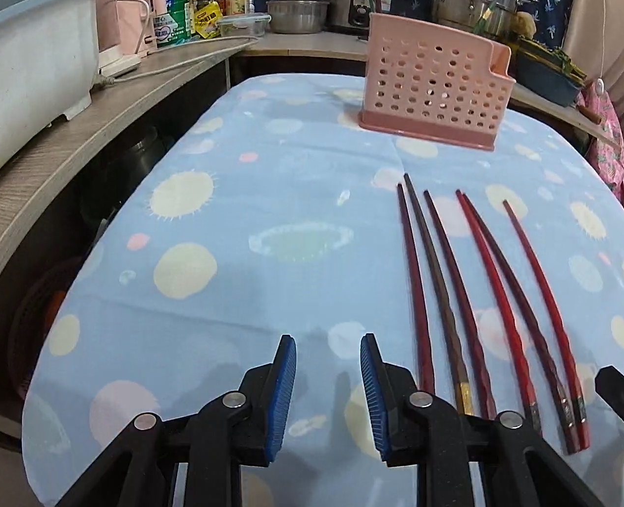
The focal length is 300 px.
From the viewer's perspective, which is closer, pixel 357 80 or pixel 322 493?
pixel 322 493

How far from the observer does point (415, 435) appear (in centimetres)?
6.5

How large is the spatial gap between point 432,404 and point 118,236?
250 millimetres

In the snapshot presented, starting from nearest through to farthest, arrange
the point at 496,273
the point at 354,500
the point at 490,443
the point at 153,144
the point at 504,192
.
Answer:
the point at 490,443
the point at 354,500
the point at 496,273
the point at 504,192
the point at 153,144

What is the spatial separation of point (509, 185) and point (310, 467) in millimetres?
326

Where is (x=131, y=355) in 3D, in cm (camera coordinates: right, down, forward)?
(-11.0, 6.0, 15.1)

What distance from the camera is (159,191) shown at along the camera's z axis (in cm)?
25.4

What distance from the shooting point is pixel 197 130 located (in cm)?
33.6

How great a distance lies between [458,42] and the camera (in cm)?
23.6

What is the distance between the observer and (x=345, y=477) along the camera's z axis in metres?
0.115

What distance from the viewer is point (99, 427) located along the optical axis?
0.118 m

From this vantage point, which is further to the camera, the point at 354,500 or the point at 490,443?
the point at 354,500

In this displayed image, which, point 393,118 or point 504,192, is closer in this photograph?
point 504,192

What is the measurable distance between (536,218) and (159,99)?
45.0cm

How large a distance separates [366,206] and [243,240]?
0.101 metres

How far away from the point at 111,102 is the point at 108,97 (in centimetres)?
4.3

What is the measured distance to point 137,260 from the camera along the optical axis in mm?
199

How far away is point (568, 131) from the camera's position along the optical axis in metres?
0.597

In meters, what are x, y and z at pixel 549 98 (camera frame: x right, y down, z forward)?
(0.655, -0.446, 0.565)

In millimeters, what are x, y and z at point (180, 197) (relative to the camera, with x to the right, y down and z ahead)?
(-117, -50, 247)

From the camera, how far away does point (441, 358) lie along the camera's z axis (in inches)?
6.13

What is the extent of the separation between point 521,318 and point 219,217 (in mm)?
239

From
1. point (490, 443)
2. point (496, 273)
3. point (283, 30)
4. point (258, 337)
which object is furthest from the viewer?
point (283, 30)
